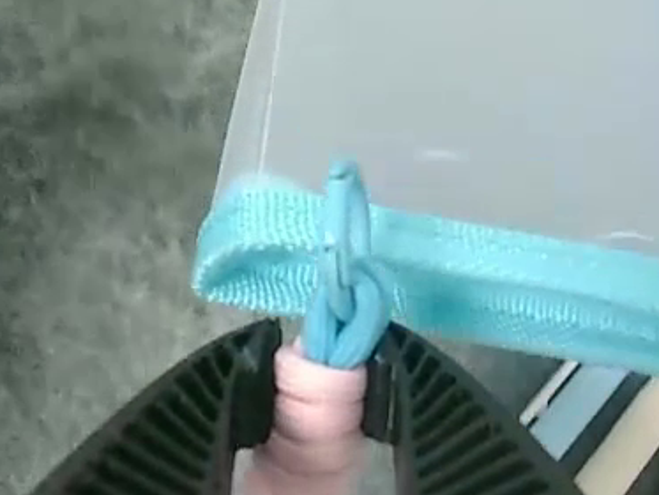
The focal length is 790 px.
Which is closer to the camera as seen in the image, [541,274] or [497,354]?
[541,274]

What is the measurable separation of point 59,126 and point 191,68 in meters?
0.04

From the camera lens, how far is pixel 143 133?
220 millimetres

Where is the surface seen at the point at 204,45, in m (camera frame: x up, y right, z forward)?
(0.057, -0.035, 0.225)

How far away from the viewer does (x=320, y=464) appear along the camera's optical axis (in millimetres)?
123

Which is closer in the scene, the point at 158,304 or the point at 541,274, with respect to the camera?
the point at 541,274

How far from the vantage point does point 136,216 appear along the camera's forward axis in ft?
0.71

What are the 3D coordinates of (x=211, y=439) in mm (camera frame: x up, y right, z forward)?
(-24, -15, 102)

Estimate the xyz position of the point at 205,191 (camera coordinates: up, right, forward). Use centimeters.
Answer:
(1.5, -3.4, 21.9)

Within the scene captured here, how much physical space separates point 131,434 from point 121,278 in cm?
12.0

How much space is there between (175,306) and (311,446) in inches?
3.97

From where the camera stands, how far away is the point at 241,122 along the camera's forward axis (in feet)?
0.72

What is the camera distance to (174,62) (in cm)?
22.4

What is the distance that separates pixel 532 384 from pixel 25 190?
0.15 metres

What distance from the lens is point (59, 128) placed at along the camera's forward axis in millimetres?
219

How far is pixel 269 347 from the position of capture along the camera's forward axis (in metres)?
0.12

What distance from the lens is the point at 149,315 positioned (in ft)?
0.70

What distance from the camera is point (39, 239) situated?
0.21m

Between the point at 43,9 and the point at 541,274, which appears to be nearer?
the point at 541,274

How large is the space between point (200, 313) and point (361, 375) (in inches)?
3.89

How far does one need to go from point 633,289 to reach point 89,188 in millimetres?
143
